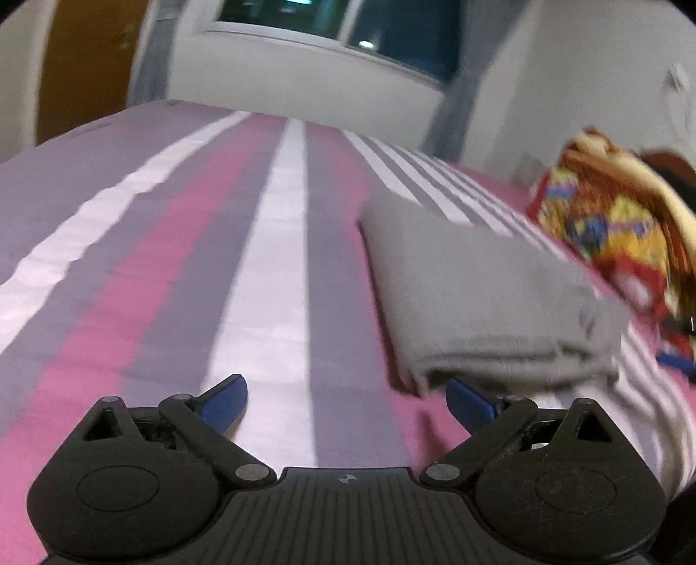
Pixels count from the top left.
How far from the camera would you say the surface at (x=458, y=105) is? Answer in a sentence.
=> In this image, the depth of the surface at (x=458, y=105) is roughly 5.5 feet.
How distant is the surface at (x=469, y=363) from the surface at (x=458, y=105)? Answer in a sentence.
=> The segment joining the surface at (x=458, y=105) and the surface at (x=469, y=363) has a length of 6.7 feet.
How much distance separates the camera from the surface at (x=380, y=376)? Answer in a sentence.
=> From the lens, the surface at (x=380, y=376) is about 0.6 feet away.
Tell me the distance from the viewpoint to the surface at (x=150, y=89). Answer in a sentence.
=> Along the camera's viewing axis, the surface at (x=150, y=89) is 4.2 feet out.
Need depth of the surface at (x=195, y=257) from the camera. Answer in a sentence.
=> Measured from the camera, the surface at (x=195, y=257) is 0.7 feet away.
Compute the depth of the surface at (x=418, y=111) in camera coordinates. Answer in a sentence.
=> The distance between the camera and the surface at (x=418, y=111) comes out to 5.8 feet.
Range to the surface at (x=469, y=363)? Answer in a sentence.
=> The camera is separated from the surface at (x=469, y=363) by 0.5 feet.
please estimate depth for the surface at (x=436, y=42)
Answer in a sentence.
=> The surface at (x=436, y=42) sits 5.0 feet from the camera.
